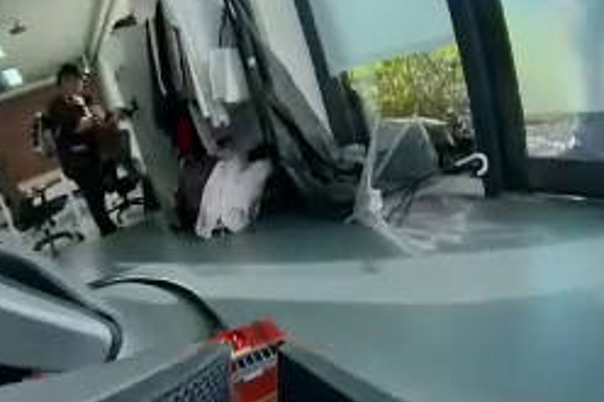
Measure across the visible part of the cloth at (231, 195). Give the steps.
True size ≈ 38.2 cm
Edges: (221, 228), (244, 158)
Apparent size = √((244 - 221)² + (228 - 158)²) = 74 px
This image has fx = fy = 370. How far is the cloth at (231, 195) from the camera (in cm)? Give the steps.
Distance = focal length · true size / apparent size = 370 · 38.2 / 74 = 191.0 cm
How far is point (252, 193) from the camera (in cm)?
189.8
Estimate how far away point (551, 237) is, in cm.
92.8
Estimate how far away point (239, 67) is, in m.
1.712
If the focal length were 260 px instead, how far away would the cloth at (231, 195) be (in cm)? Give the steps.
Distance = focal length · true size / apparent size = 260 · 38.2 / 74 = 134.2 cm
